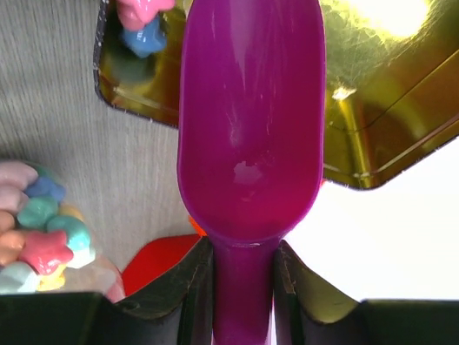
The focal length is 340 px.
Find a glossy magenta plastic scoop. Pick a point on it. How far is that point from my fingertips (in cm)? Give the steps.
Where the fingertips would meet: at (245, 242), depth ≈ 14.9 cm
Glossy magenta plastic scoop: at (253, 74), depth ≈ 11.8 cm
Forward = object depth - fingertip depth = 11.8 - 14.9 = -3.1 cm
Right of the fingertips ≈ 0.3 cm
Down from the fingertips ≈ -6.2 cm
Total distance = sqrt(forward^2 + right^2 + down^2) = sqrt((-3.1)^2 + 0.3^2 + (-6.2)^2) = 6.9 cm
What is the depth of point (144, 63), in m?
0.161
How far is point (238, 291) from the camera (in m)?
0.121
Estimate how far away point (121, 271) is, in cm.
41.2
